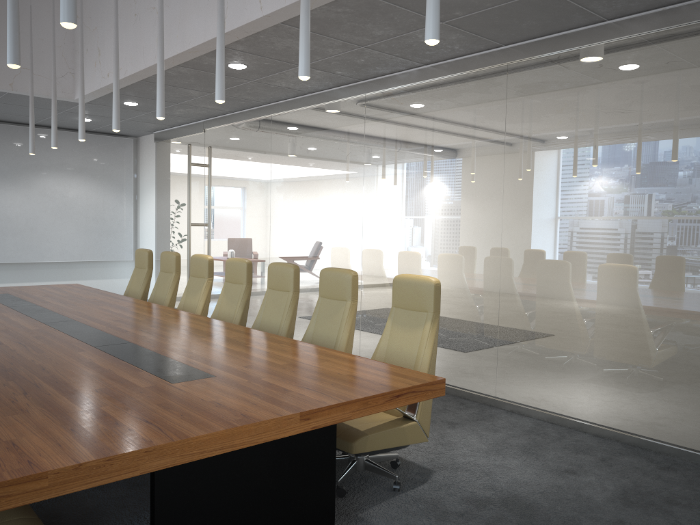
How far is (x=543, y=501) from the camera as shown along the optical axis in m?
3.93

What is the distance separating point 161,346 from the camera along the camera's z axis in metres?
4.22

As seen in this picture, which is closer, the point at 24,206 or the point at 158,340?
the point at 158,340

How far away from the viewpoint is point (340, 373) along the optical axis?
11.6 feet

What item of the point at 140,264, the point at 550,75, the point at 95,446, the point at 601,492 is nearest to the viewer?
the point at 95,446

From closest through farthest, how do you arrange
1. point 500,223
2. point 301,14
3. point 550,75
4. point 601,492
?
1. point 301,14
2. point 601,492
3. point 550,75
4. point 500,223

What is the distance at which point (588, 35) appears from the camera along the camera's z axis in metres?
5.17

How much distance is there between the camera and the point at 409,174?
6.79m

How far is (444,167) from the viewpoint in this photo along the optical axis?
641 centimetres

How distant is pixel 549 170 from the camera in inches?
217

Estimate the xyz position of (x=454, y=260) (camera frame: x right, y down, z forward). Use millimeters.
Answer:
(1097, -25, 6340)

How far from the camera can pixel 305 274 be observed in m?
8.28

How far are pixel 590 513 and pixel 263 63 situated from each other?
525 centimetres

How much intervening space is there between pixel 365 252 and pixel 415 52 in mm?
2413

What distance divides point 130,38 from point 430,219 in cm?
413

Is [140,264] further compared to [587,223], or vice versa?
[140,264]

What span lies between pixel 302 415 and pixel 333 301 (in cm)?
229

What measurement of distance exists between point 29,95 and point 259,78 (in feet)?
11.8

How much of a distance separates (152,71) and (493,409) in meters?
5.28

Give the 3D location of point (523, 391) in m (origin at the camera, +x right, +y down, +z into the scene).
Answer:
(1.65, 1.22, 5.76)

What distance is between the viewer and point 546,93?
5.51 metres

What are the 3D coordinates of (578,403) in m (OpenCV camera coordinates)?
(2.02, 1.24, 5.35)

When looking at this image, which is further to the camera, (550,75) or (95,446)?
(550,75)
